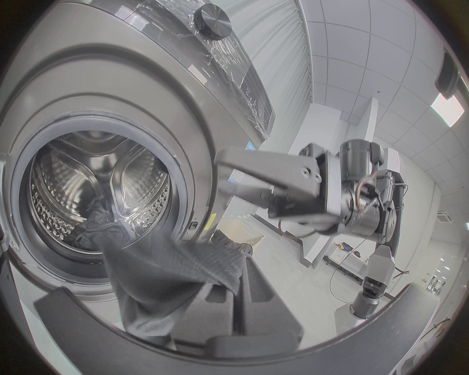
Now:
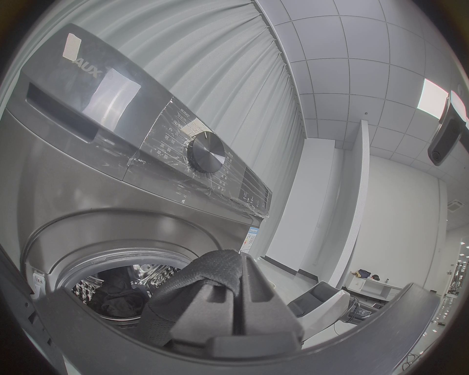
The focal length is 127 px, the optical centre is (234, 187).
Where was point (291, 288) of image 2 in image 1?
[277, 247]
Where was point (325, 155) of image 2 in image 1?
[328, 123]
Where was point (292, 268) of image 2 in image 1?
[279, 229]
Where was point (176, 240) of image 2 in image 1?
[159, 112]
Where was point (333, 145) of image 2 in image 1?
[339, 115]
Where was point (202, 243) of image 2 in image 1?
[191, 133]
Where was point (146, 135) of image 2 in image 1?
out of view
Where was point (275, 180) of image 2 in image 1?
[274, 136]
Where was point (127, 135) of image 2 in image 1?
out of view
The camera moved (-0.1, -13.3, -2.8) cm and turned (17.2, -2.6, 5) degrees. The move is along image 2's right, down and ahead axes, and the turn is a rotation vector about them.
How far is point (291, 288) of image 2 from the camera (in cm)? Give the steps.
Same point in image 1: (277, 247)
Lens distortion: too large to triangulate
Depth by eye ≈ 137.1 cm
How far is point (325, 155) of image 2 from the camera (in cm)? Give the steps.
Same point in image 1: (328, 123)
Lens distortion: too large to triangulate
Depth by eye ≈ 240.5 cm
